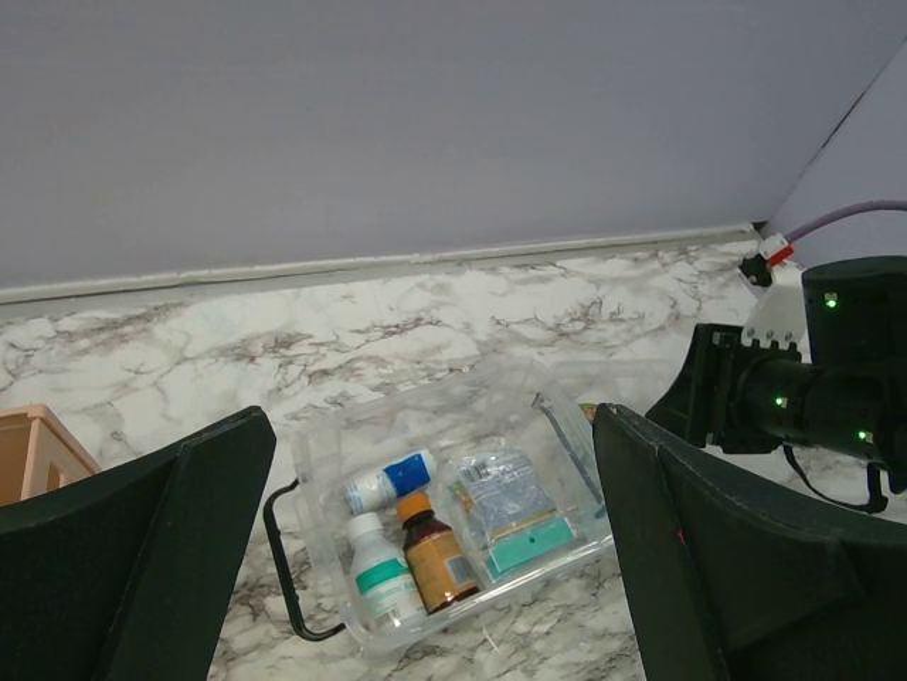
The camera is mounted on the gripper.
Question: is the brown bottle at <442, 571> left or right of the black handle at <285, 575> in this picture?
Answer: Right.

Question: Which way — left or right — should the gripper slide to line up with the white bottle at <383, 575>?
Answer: Left.

